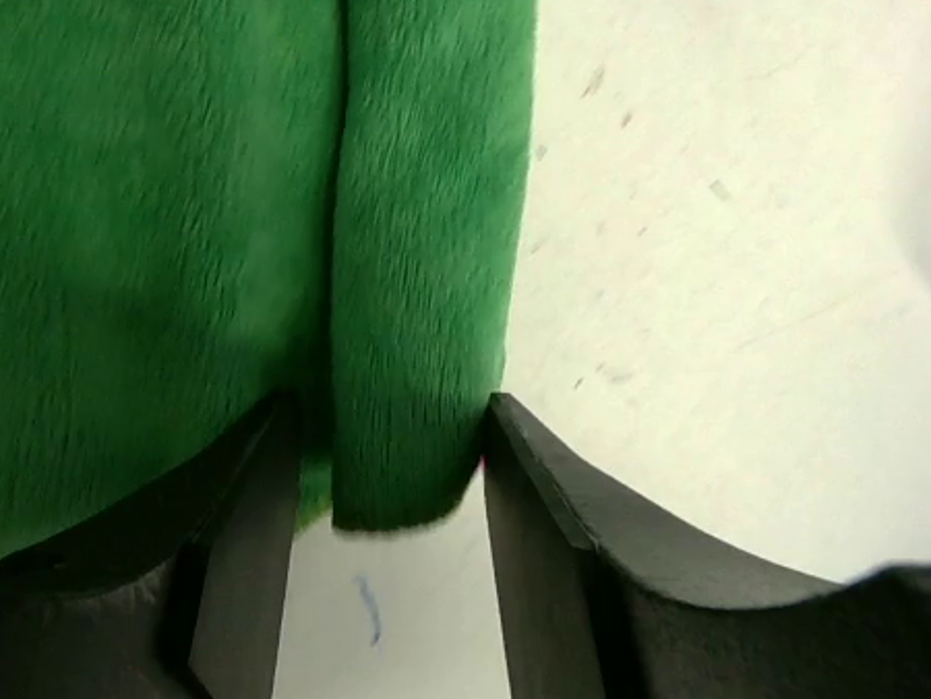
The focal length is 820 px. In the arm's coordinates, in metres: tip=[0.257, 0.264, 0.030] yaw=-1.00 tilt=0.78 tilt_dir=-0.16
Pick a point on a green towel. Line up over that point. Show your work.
Green towel: pixel (123, 110)
Spot straight below the gripper: (387, 412)
Offset right in the picture ≈ -0.041 m
Offset up in the picture ≈ 0.056 m
Picture right, in the arm's axes = (cos(yaw), sin(yaw)) = (cos(-1.00), sin(-1.00)) = (0.540, -0.841)
Picture up, in the arm's axes = (-sin(yaw), cos(yaw)) = (0.841, 0.540)
Move = offset right × picture right + offset up × picture up = -0.041 × (0.540, -0.841) + 0.056 × (0.841, 0.540) = (0.025, 0.065) m
New position = tip + move = (0.257, 0.264) + (0.025, 0.065) = (0.282, 0.329) m
Length of the move = √(0.025² + 0.065²) = 0.070 m
Lined up before moving (within 0.02 m)? 0.070 ≥ 0.02, so no
